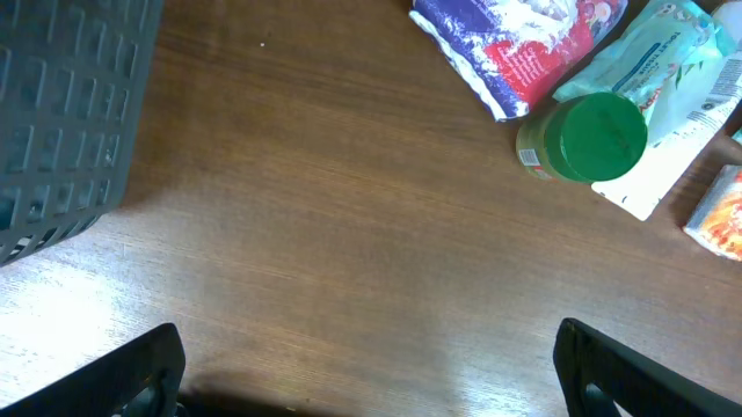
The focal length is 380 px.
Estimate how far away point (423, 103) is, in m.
0.35
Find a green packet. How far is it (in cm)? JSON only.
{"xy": [674, 36], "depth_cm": 30.5}
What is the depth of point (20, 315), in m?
0.36
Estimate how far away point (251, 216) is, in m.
0.35
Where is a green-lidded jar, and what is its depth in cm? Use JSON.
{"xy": [581, 145], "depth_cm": 27.4}
